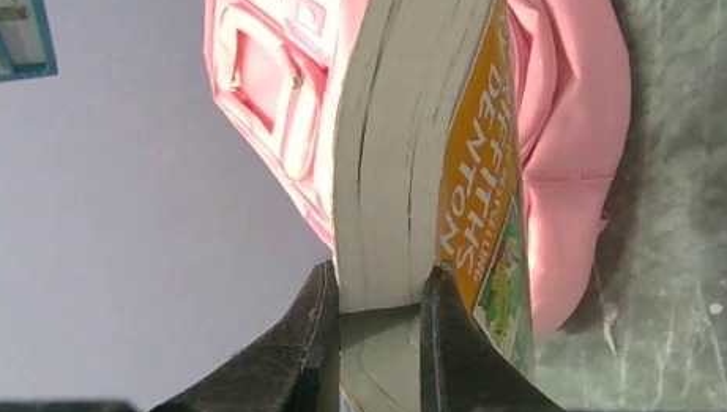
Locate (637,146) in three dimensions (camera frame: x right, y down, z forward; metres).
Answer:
(0.146, -0.032, 0.352)

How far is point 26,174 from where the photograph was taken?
821 mm

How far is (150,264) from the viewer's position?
858 millimetres

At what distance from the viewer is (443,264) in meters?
0.149

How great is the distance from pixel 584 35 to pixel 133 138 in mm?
659

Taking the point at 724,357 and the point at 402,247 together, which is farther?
the point at 724,357

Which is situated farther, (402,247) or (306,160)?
(306,160)

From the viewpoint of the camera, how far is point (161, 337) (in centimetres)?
85.4

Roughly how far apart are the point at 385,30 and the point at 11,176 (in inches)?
31.10

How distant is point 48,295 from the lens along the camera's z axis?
0.816 m

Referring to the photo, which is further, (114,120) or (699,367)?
(114,120)

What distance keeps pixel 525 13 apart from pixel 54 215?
659 millimetres

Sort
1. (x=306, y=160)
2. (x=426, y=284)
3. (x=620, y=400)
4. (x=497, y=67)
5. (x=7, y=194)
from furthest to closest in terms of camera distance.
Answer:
1. (x=7, y=194)
2. (x=306, y=160)
3. (x=620, y=400)
4. (x=497, y=67)
5. (x=426, y=284)

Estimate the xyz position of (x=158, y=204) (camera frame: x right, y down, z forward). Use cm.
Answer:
(-25.2, -0.3, 86.8)

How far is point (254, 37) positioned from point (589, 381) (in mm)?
382

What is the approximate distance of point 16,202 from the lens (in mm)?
814

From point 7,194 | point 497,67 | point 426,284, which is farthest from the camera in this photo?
point 7,194

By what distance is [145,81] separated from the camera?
2.882ft

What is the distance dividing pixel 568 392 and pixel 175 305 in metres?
0.550

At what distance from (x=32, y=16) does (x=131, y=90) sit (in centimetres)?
51.5

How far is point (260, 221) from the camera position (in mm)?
911

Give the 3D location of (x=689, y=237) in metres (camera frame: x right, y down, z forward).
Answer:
(0.163, 0.016, 0.331)

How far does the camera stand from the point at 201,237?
0.882 metres
